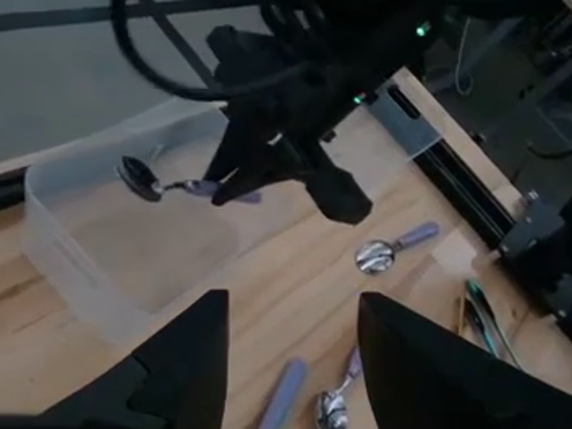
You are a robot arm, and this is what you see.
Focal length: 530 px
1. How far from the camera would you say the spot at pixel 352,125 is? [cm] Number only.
71.9
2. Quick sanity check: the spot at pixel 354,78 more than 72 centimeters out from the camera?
no
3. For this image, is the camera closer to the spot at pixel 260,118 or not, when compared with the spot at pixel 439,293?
yes
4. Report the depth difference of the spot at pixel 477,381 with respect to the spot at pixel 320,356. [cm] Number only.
-41.0
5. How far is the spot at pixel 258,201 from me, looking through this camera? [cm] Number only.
54.0
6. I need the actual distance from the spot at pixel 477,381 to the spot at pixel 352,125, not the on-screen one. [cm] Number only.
66.8
